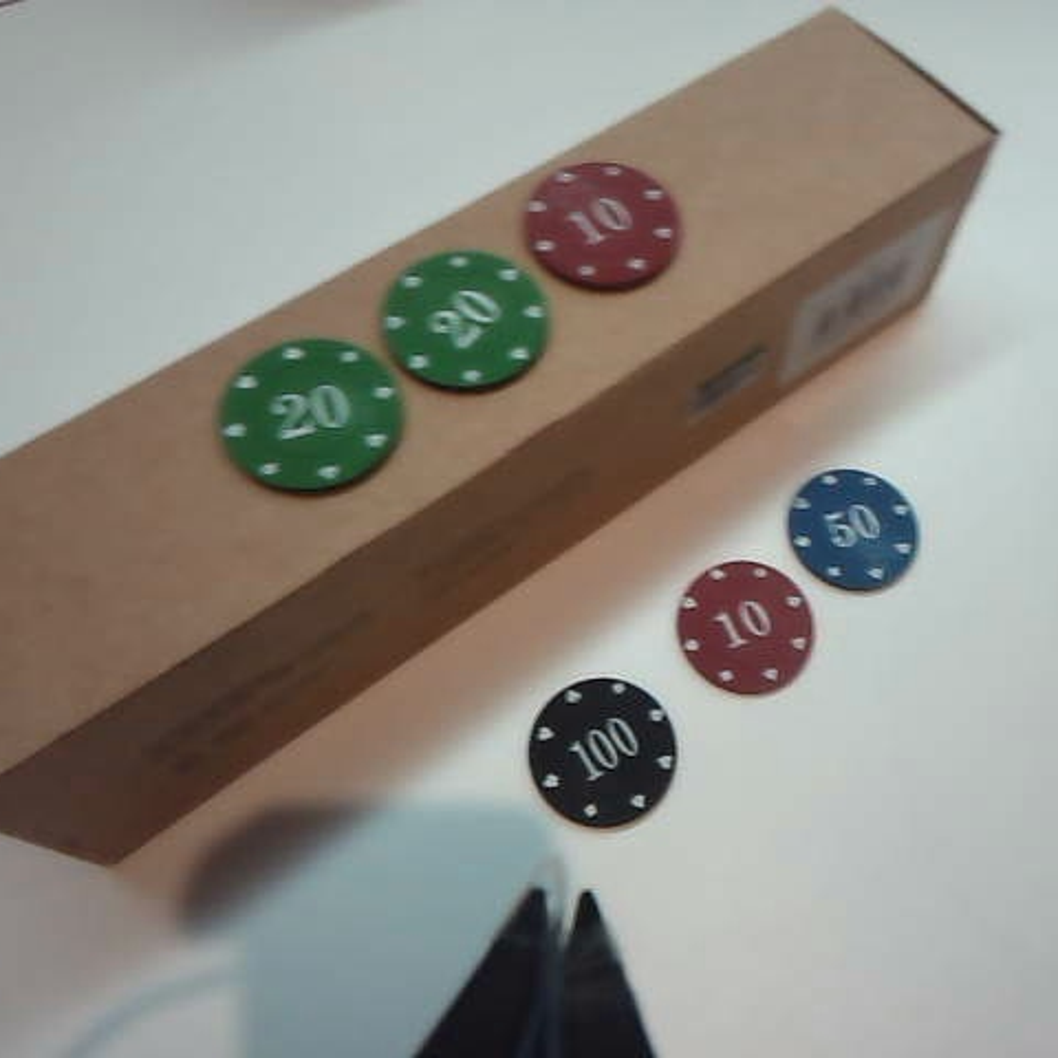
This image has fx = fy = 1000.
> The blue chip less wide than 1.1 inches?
Nope.
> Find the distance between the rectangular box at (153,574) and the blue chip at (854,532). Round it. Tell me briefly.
7 inches
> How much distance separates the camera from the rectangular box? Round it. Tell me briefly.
The depth is 8 inches.
